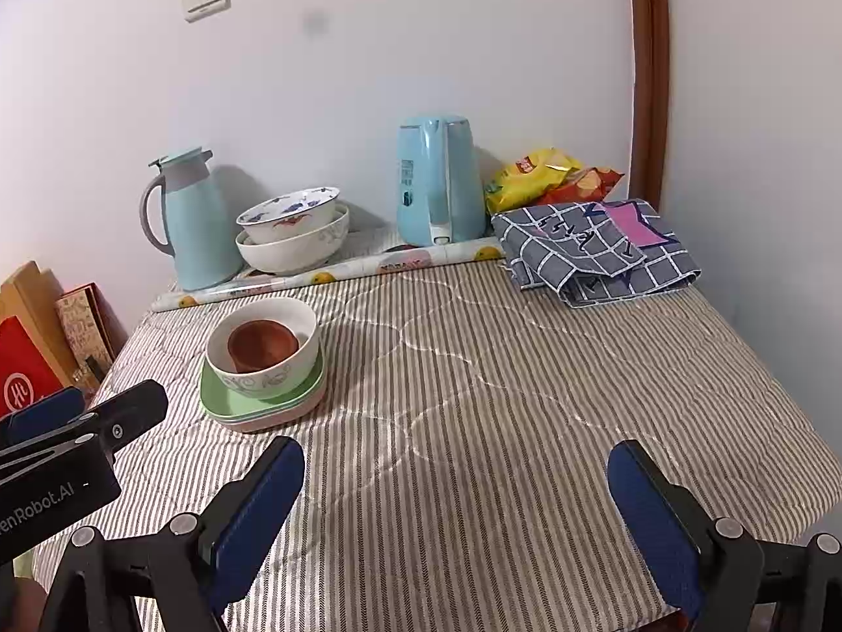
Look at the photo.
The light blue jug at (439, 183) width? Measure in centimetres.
~12.6 cm
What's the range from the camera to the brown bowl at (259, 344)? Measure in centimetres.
~38.0 cm
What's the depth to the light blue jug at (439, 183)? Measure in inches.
~20.2 in
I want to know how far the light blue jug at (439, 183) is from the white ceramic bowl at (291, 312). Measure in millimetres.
~260 mm
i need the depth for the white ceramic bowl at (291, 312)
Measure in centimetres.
~41.1 cm
